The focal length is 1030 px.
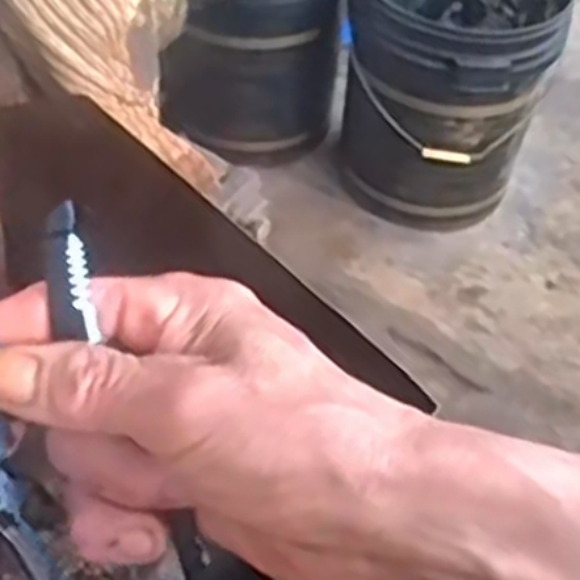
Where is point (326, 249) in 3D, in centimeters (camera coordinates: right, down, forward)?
(6.3, -7.0, 179.4)

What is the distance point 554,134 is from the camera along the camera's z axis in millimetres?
2111

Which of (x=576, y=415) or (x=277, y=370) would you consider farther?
(x=576, y=415)

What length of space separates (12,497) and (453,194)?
1.56 meters

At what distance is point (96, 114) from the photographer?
20.53 inches

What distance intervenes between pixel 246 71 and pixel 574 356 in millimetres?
747

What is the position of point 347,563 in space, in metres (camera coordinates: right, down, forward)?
(0.016, 0.075, 0.287)

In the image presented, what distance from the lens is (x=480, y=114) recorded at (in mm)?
1678

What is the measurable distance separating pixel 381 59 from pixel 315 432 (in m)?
1.46

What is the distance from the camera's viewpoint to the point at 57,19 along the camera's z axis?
54.4 centimetres

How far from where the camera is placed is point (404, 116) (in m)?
1.72

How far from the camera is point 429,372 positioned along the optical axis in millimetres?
1633

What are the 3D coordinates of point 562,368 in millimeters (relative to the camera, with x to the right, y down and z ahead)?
(438, 125, 1672)

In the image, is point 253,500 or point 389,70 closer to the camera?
point 253,500

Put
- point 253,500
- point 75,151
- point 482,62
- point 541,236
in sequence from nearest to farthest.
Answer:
point 253,500
point 75,151
point 482,62
point 541,236

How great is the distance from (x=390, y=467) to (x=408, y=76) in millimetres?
1438

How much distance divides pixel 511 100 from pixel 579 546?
1453 millimetres

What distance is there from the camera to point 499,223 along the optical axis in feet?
6.49

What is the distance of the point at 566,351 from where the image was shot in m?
1.71

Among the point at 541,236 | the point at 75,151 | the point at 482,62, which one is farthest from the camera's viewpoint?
the point at 541,236

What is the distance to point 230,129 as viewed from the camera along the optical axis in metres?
1.90

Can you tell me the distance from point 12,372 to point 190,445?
5.9cm
